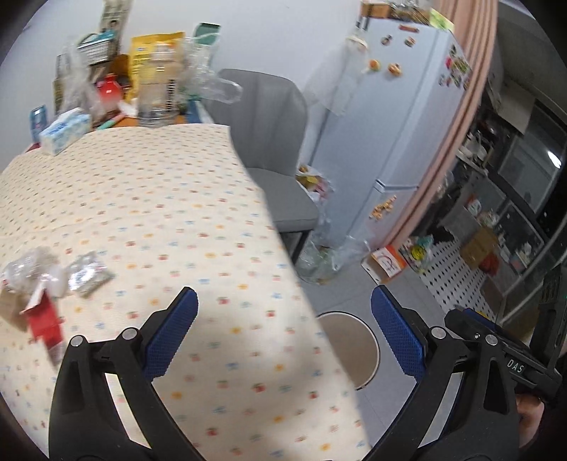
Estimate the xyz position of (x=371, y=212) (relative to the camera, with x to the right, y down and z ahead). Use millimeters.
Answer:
(447, -77, 1040)

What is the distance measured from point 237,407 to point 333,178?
1.220 meters

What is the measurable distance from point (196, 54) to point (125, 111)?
0.969ft

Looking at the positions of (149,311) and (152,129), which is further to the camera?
(152,129)

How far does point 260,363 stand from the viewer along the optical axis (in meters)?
0.156

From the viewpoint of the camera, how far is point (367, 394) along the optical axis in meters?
0.730

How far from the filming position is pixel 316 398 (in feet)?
0.464

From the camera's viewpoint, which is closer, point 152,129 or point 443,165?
point 152,129

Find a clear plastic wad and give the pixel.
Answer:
(30, 270)

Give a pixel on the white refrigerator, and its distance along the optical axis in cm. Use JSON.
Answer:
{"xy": [397, 142], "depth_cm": 82.2}

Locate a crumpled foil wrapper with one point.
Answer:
[89,273]

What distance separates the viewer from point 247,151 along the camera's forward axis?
0.967m

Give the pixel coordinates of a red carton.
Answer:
[43, 317]

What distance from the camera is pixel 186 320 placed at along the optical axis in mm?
94

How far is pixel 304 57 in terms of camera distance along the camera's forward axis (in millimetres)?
860

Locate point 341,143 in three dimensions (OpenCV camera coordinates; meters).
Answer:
(0.320, -0.460, 1.104)

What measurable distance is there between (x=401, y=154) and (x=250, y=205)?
0.821 m

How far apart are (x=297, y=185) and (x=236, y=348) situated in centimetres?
89.3

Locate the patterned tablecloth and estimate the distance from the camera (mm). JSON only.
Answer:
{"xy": [170, 199], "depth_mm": 272}

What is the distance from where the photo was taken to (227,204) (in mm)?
297

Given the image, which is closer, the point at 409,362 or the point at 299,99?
the point at 409,362

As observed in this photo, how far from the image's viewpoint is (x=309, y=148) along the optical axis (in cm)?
129.0
